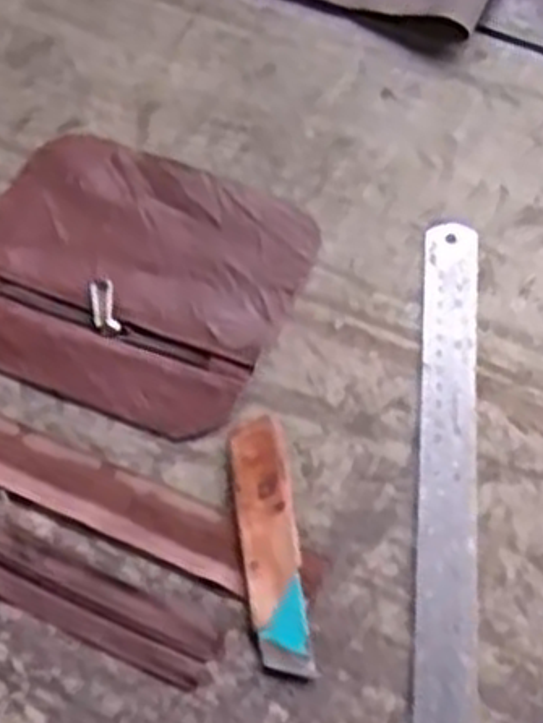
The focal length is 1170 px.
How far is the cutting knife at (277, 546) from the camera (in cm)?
56.5
